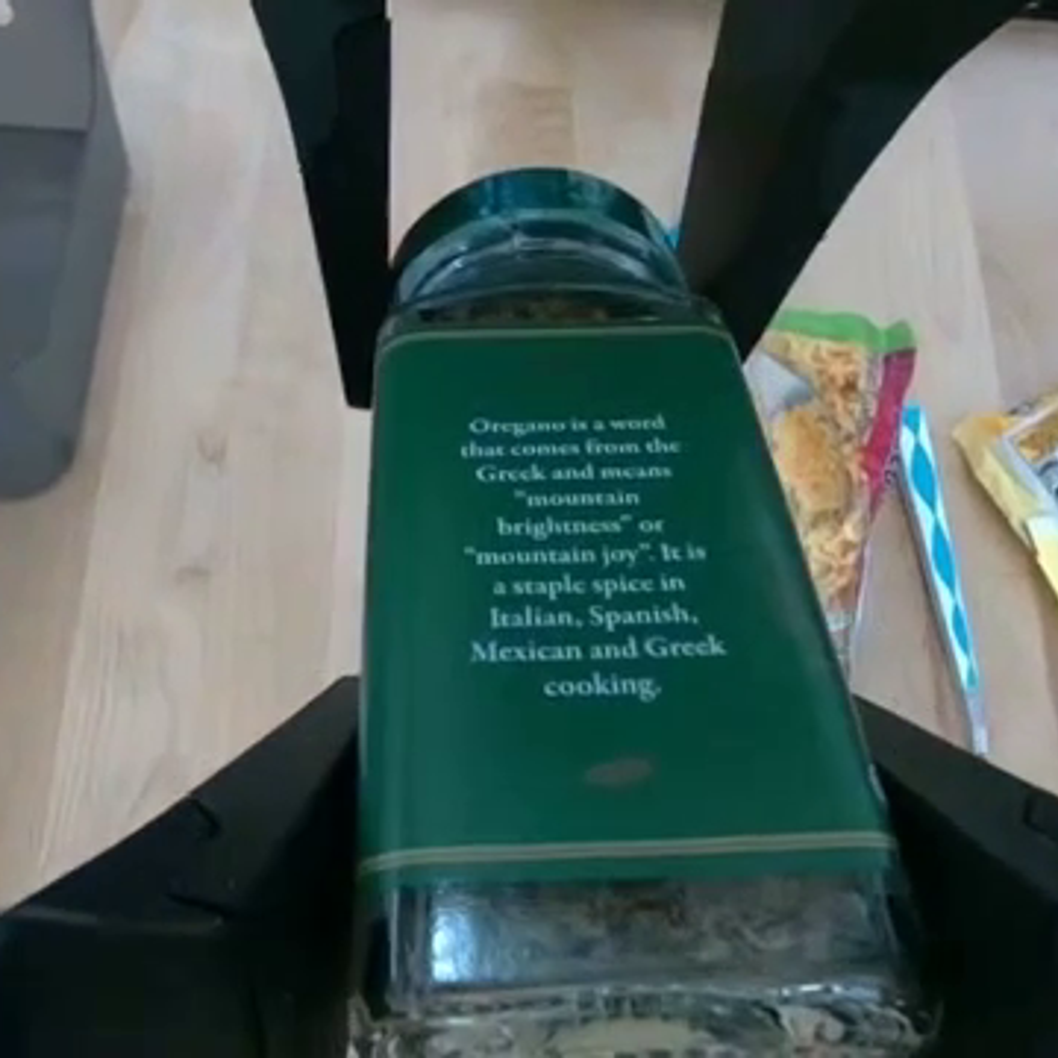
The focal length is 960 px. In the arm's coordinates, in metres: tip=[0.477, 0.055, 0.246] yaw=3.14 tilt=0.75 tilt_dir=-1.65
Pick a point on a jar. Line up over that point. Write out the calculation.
Jar: pixel (633, 880)
Spot straight below the gripper: (569, 705)
Error right in the image ≈ -0.001 m
Error up in the image ≈ -0.021 m
Image right, in the arm's axes = (cos(yaw), sin(yaw)) = (cos(3.14), sin(3.14)) = (-1.000, 0.002)
Image up, in the arm's axes = (-sin(yaw), cos(yaw)) = (-0.002, -1.000)
Move = error right × image right + error up × image up = -0.001 × (-1.000, 0.002) + (-0.021) × (-0.002, -1.000) = (0.001, 0.021) m
Target = tip + move = (0.477, 0.055) + (0.001, 0.021) = (0.478, 0.076) m
Length of the move = √(0.001² + 0.021²) = 0.021 m
Lined up to begin with (within 0.02 m)? 0.021 ≥ 0.02, so no
